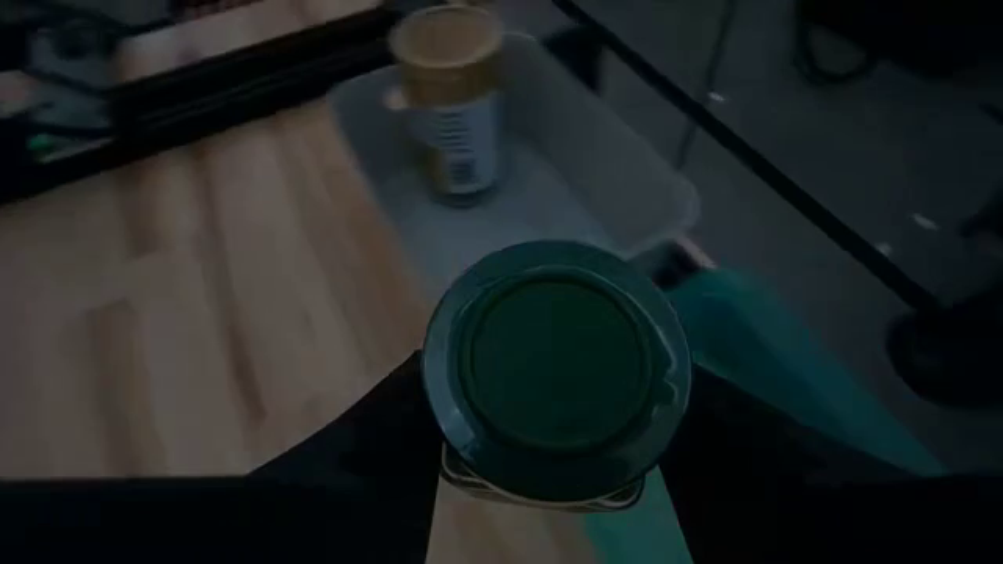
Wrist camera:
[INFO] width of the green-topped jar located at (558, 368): 4.3 centimeters
